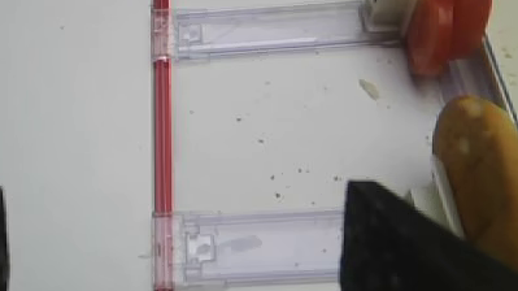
Q: How far in front of the end effector tip, along its axis, is the tomato slice @ x=426, y=38 in centimetres? A rough figure will do. Don't use digits.
A: Twenty-two centimetres.
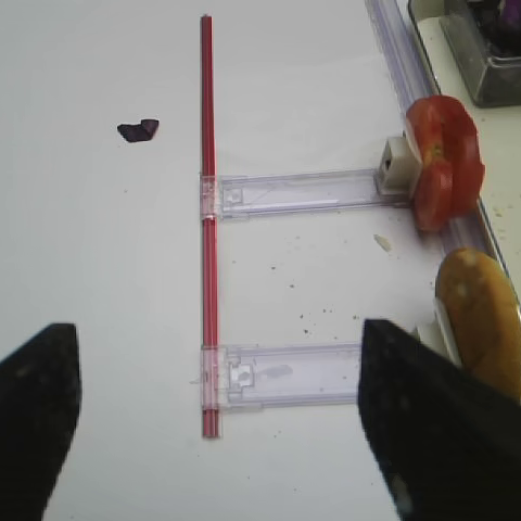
Q: How far in front of the end effector tip, along its axis, is the tomato slice @ x=430, y=201 in centimetres? A rough figure will do. Don't use digits.
A: Twenty-two centimetres.
